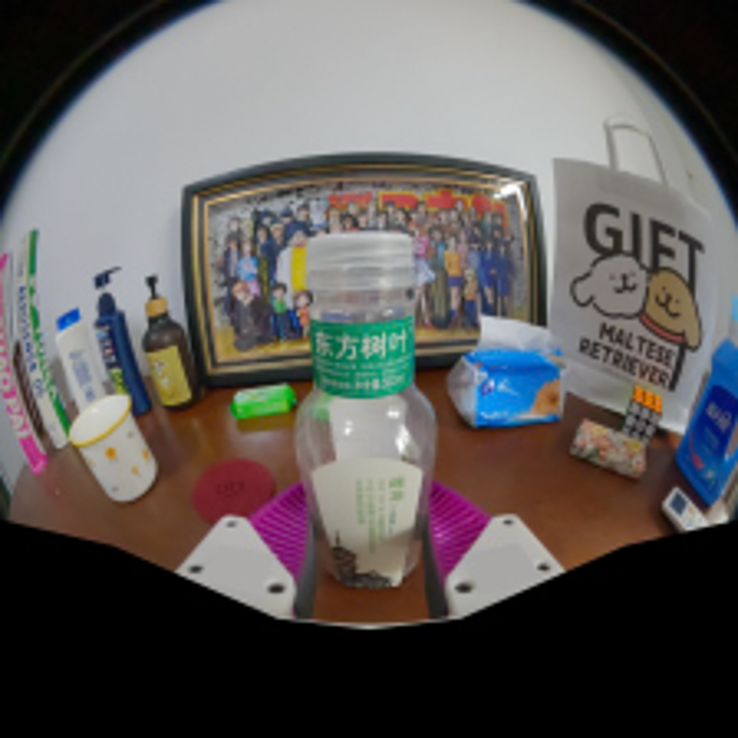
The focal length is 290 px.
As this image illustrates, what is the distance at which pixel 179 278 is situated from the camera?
42.8 cm

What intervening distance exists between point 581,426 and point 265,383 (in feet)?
1.45

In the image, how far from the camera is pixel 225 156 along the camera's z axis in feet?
1.16

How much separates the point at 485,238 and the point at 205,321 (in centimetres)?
46.7

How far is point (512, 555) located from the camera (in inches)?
2.68

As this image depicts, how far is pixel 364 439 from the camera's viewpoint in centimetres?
9.2

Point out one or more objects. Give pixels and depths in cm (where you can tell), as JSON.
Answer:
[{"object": "white paper cup", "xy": [113, 446]}, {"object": "clear plastic water bottle", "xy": [364, 413]}, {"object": "round pink coaster", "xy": [232, 489], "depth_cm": 23.8}, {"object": "blue tissue pack", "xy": [509, 383], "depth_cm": 30.2}, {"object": "brown table", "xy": [528, 479], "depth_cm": 23.0}, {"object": "white gift bag", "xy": [634, 281]}]

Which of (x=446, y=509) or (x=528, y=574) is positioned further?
(x=446, y=509)

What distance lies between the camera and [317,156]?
332 millimetres

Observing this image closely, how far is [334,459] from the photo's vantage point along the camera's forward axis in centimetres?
9.3

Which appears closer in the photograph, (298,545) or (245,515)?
(298,545)

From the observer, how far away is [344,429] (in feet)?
0.31

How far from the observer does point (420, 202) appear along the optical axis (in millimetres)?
389

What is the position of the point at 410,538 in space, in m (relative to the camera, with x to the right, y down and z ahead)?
(0.018, 0.076, 0.111)

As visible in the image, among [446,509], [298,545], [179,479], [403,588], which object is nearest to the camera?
[298,545]

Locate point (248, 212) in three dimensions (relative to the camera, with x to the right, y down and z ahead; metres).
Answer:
(-0.188, -0.239, 0.368)

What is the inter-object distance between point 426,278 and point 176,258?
1.476 feet

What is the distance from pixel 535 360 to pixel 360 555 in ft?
0.90
